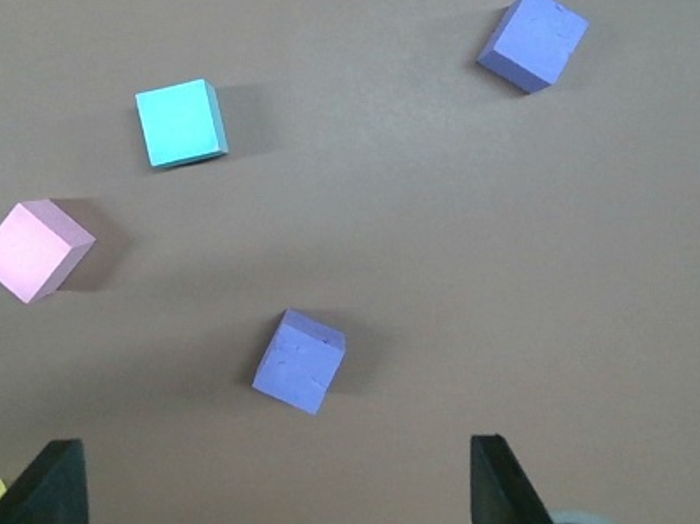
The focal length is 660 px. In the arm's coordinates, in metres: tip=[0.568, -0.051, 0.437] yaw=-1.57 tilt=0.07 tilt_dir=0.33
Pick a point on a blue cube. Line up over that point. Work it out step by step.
Blue cube: at (306, 352)
Spot straight below the gripper: (319, 248)
Gap right in the image ~ -0.010 m
Gap up in the image ~ -0.081 m
Image right, in the arm's axes = (cos(yaw), sin(yaw)) = (cos(-1.57), sin(-1.57)) = (0.001, -1.000)
Image up, in the arm's axes = (-sin(yaw), cos(yaw)) = (1.000, 0.001)
Move = gap right * image right + gap up * image up = -0.010 * (0.001, -1.000) + (-0.081) * (1.000, 0.001) = (-0.081, 0.010) m
Goal = tip + move = (0.568, -0.051) + (-0.081, 0.010) = (0.487, -0.041) m
Distance to move = sqrt((-0.081)**2 + 0.010**2) = 0.082 m
Lined up before the move (within 0.02 m)? 0.082 >= 0.02, so no
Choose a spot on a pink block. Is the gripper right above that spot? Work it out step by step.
Pink block: at (36, 247)
Spot straight below the gripper: (319, 248)
Gap right in the image ~ -0.236 m
Gap up in the image ~ 0.010 m
Image right, in the arm's axes = (cos(yaw), sin(yaw)) = (cos(-1.57), sin(-1.57)) = (0.001, -1.000)
Image up, in the arm's axes = (-sin(yaw), cos(yaw)) = (1.000, 0.001)
Move = gap right * image right + gap up * image up = -0.236 * (0.001, -1.000) + 0.010 * (1.000, 0.001) = (0.010, 0.236) m
Goal = tip + move = (0.568, -0.051) + (0.010, 0.236) = (0.578, 0.185) m
Distance to move = sqrt(0.010**2 + 0.236**2) = 0.236 m
Lined up (within 0.02 m)? 0.236 >= 0.02, so no
